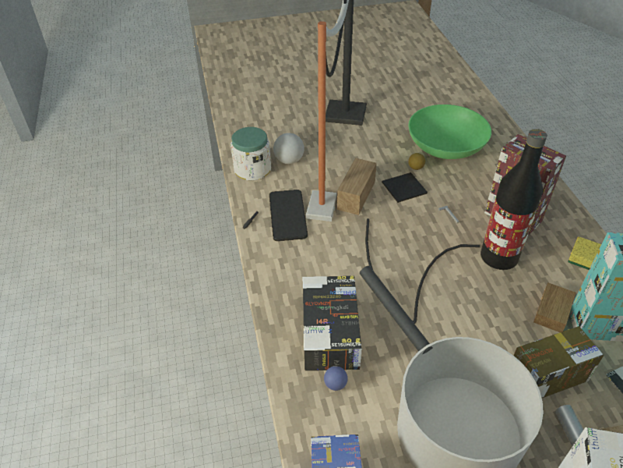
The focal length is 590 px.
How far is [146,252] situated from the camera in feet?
6.740

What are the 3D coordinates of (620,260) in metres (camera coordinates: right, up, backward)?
(0.476, -0.041, -0.914)

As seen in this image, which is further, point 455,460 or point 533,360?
point 533,360

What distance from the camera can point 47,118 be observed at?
262.7 cm

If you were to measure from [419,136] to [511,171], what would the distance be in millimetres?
440

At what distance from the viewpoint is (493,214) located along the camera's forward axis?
1.119 m

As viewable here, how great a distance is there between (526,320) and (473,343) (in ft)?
0.697

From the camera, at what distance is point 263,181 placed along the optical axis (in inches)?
54.29

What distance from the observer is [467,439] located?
931 millimetres

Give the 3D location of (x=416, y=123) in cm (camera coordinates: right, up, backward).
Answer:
(26.0, 27.4, -147.6)

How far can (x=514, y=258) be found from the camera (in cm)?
116.0

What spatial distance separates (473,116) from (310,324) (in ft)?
2.482

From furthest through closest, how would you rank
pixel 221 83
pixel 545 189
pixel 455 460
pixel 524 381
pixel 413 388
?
1. pixel 221 83
2. pixel 545 189
3. pixel 413 388
4. pixel 524 381
5. pixel 455 460

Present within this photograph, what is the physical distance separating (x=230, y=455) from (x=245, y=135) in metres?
0.826

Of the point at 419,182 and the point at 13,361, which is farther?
the point at 13,361

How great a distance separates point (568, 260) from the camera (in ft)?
3.897

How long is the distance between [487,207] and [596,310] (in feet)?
1.145

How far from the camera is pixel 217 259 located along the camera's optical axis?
2.027 m

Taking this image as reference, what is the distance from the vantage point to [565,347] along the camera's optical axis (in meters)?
0.958

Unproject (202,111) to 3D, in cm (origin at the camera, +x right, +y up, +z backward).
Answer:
(-48.9, 54.4, -265.1)

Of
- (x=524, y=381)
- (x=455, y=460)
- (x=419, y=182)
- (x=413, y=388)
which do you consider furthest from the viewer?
(x=419, y=182)

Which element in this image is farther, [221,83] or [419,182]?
[221,83]

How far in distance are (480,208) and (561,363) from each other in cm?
45.2
